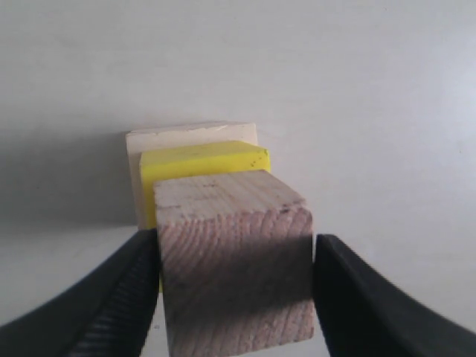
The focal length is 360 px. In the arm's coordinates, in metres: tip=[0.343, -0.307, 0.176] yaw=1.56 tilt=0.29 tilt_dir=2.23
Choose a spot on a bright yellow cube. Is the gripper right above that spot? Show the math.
Bright yellow cube: at (227, 156)
Spot straight below the gripper: (241, 259)
Error right in the image: about 0.007 m (as if seen from straight overhead; perspective puts the point's pixel left of the landing spot)
Error up in the image: about 0.025 m
Image right, in the arm's axes = (cos(yaw), sin(yaw)) = (cos(1.56), sin(1.56)) = (0.011, 1.000)
Image up, in the arm's axes = (-sin(yaw), cos(yaw)) = (-1.000, 0.011)
Move = error right * image right + error up * image up = 0.007 * (0.011, 1.000) + 0.025 * (-1.000, 0.011) = (-0.025, 0.007) m
Goal = tip + move = (0.343, -0.307) + (-0.025, 0.007) = (0.318, -0.300) m
Distance to move = sqrt((-0.025)^2 + 0.007^2) = 0.026 m
Lined up (within 0.02 m)? 0.026 >= 0.02, so no
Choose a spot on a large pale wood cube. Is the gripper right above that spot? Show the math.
Large pale wood cube: at (235, 230)
Spot straight below the gripper: (241, 259)
Error right in the image: about -0.005 m
Error up in the image: about 0.014 m
Image right, in the arm's axes = (cos(yaw), sin(yaw)) = (cos(1.56), sin(1.56)) = (0.011, 1.000)
Image up, in the arm's axes = (-sin(yaw), cos(yaw)) = (-1.000, 0.011)
Move = error right * image right + error up * image up = -0.005 * (0.011, 1.000) + 0.014 * (-1.000, 0.011) = (-0.014, -0.005) m
Goal = tip + move = (0.343, -0.307) + (-0.014, -0.005) = (0.329, -0.312) m
Distance to move = sqrt((-0.014)^2 + (-0.005)^2) = 0.015 m
Lined up (within 0.02 m)? 0.015 < 0.02, so yes
